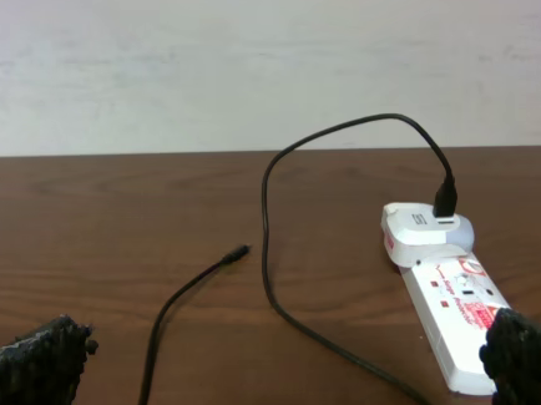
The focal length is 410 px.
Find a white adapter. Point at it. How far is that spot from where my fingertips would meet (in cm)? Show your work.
Where the fingertips would meet: at (274, 354), depth ~ 9.5 cm
White adapter: at (458, 300), depth ~ 30.5 cm
Forward = object depth - fingertip depth = 30.5 - 9.5 = 21.0 cm
Right of the fingertips ~ 13.9 cm
Down from the fingertips ~ 3.7 cm
Straight-line distance = sqrt(forward**2 + right**2 + down**2) = sqrt(21.0**2 + 13.9**2 + 3.7**2) = 25.5 cm
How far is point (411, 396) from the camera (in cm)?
26.4
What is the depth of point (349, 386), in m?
0.273
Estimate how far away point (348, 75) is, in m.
0.567
